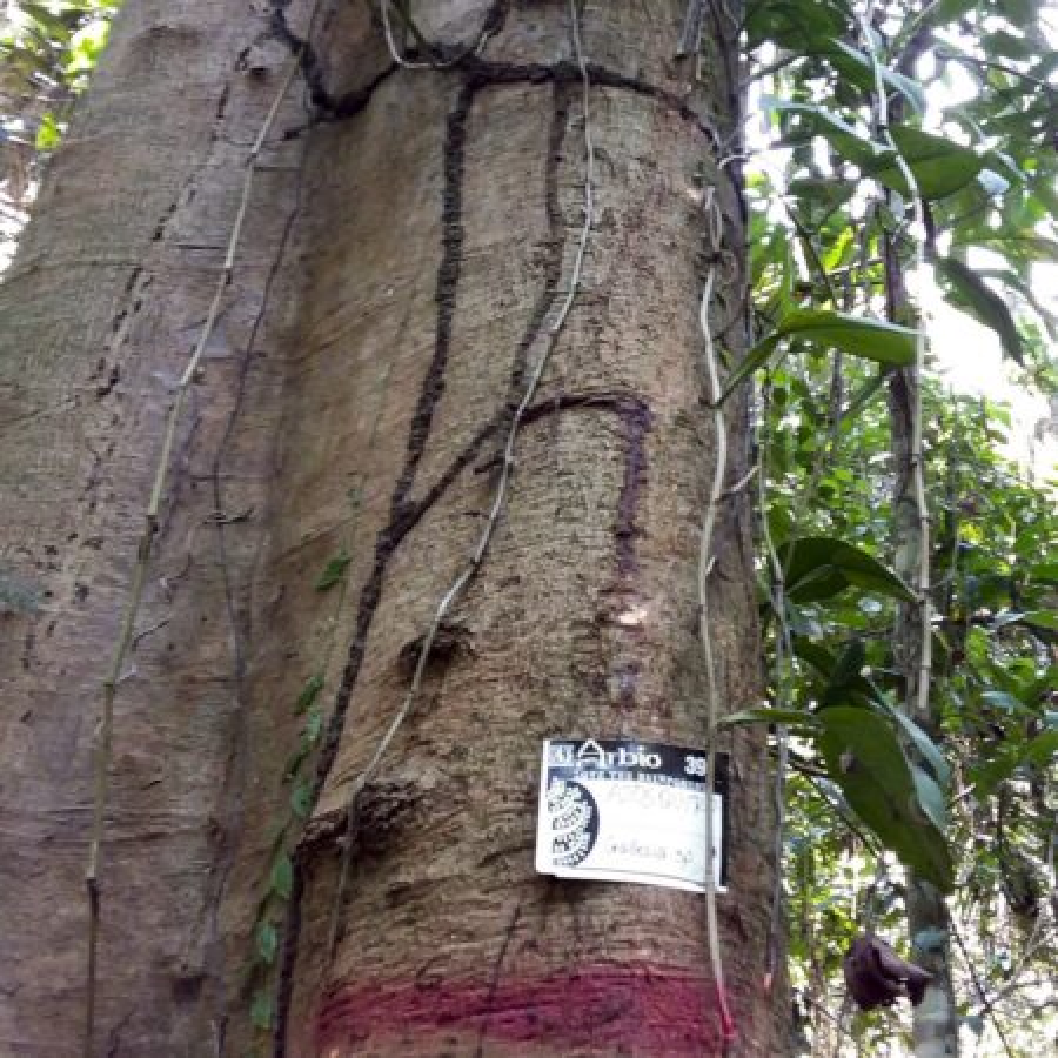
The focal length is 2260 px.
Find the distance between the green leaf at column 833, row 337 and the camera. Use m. 1.508 metres
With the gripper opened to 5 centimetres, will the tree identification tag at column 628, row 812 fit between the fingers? no
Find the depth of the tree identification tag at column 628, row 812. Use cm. 136.6 centimetres
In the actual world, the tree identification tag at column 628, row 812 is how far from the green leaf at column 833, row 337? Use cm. 36.0 centimetres
